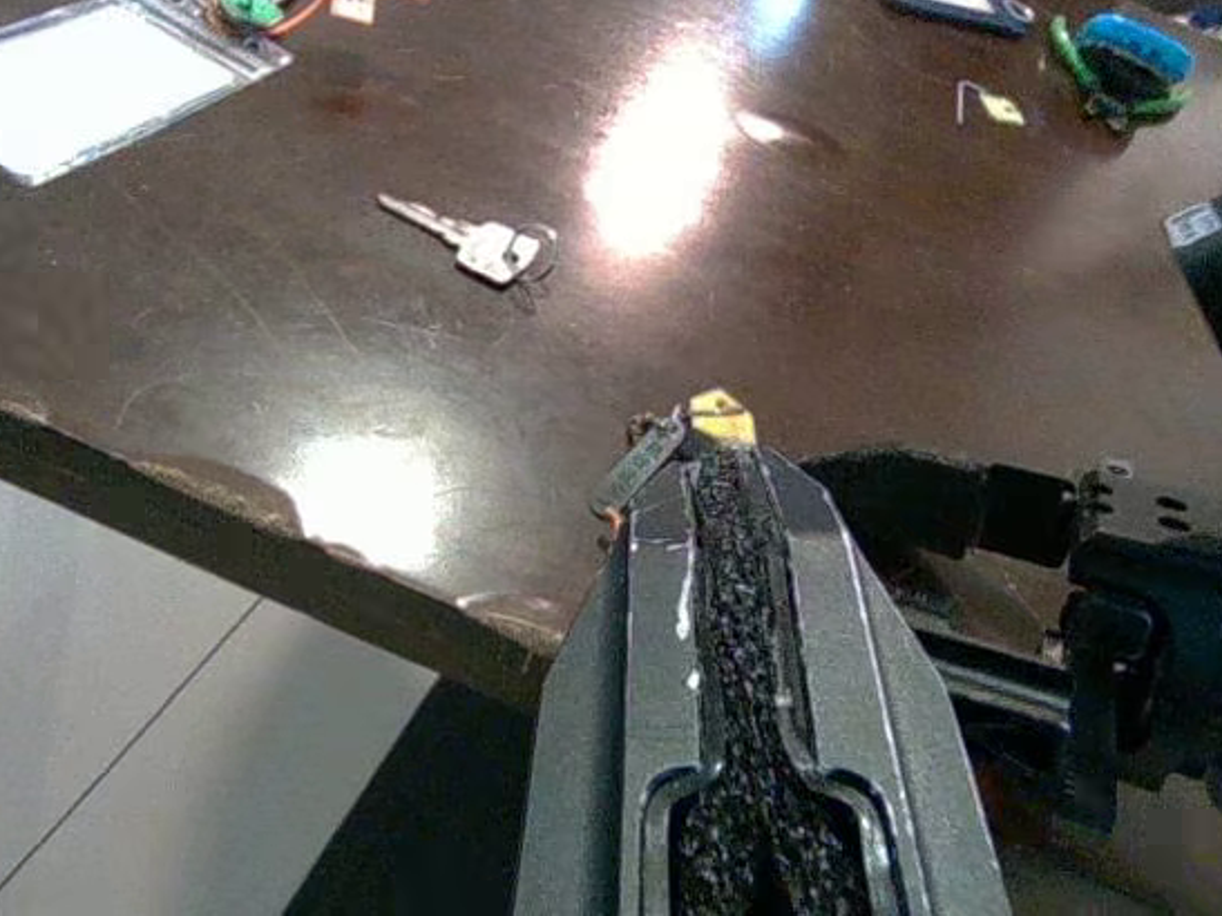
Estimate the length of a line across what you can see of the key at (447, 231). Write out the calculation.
Physical size ≈ 5.2 cm
Opposite edges: (378, 202), (527, 266)
Apparent size = √((527 − 378)² + (266 − 202)²) = 162 px
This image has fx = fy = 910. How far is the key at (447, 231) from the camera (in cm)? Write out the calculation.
Distance from the camera = focal length × physical size ÷ apparent size = 910 × 5.2 ÷ 162 = 29.2 cm
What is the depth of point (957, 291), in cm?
36.0
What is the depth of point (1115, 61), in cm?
53.3
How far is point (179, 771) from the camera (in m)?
0.787
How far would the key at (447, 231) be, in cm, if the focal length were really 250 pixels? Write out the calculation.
Distance from the camera = focal length × physical size ÷ apparent size = 250 × 5.2 ÷ 162 = 8.0 cm
